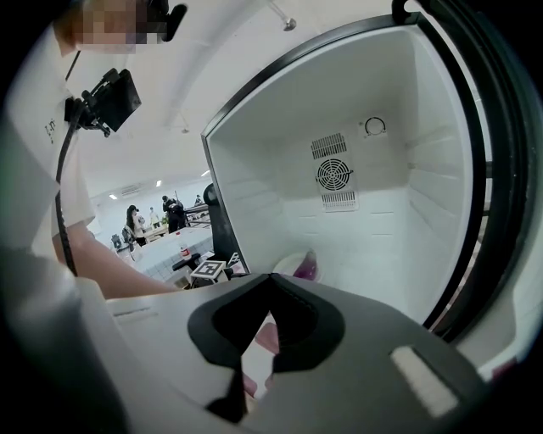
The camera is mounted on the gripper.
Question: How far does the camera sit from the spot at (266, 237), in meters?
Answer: 0.388

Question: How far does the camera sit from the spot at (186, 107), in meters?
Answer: 2.338

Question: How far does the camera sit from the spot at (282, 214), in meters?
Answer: 0.452

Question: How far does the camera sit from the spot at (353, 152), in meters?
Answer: 0.267

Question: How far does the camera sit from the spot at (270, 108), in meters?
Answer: 0.191

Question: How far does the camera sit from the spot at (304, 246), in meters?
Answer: 0.458

